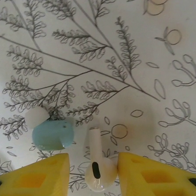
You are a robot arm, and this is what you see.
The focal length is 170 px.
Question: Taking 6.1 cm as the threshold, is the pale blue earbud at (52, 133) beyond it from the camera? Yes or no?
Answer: yes

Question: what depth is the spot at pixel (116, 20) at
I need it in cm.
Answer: 8.0 cm

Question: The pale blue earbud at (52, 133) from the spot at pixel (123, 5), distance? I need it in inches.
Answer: 2.7 in

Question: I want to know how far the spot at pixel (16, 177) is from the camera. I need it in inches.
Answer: 2.6 in

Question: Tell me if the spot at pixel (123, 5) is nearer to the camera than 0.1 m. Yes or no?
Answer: yes

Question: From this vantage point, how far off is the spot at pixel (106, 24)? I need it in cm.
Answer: 8.1 cm

